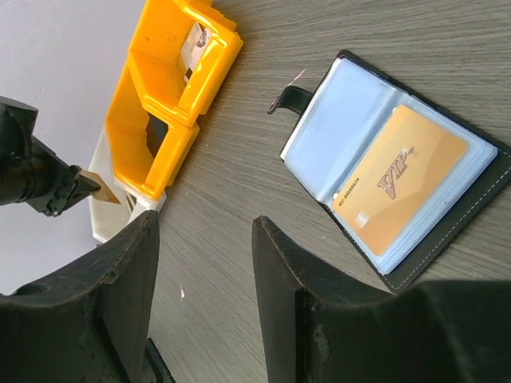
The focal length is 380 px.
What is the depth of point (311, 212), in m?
0.31
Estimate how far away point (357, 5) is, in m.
0.29
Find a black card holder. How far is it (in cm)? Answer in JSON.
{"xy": [507, 165], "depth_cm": 18.8}
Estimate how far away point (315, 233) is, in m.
0.30
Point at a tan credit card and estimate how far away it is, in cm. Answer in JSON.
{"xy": [417, 151], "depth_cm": 22.6}
